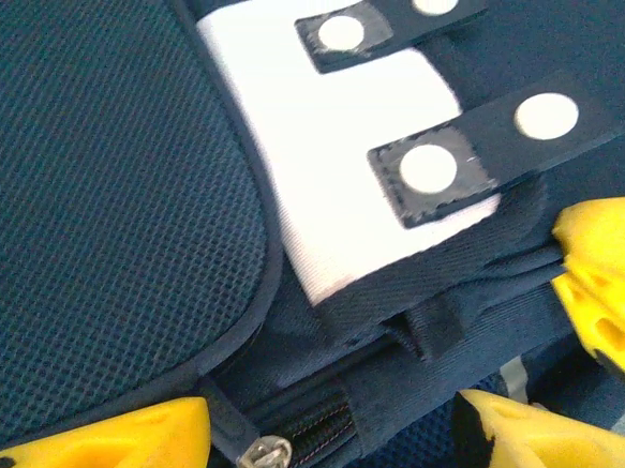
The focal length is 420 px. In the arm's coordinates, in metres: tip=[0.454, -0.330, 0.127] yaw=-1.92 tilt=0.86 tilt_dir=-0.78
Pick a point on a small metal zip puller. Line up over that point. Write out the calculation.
Small metal zip puller: at (264, 459)
Going straight down, the gripper lands at: (306, 411)
Offset right in the picture ≈ -0.011 m
Offset up in the picture ≈ -0.010 m
Picture right, in the arm's axes = (cos(yaw), sin(yaw)) = (cos(-1.92), sin(-1.92)) = (-0.342, -0.940)
Picture up, in the arm's axes = (-sin(yaw), cos(yaw)) = (0.940, -0.342)
Move = offset right * picture right + offset up * picture up = -0.011 * (-0.342, -0.940) + (-0.010) * (0.940, -0.342) = (-0.006, 0.014) m
Goal = tip + move = (0.454, -0.330) + (-0.006, 0.014) = (0.448, -0.316) m
Distance to move = sqrt((-0.006)^2 + 0.014^2) = 0.015 m
Lined up before the move (within 0.02 m)? 0.015 < 0.02, so yes
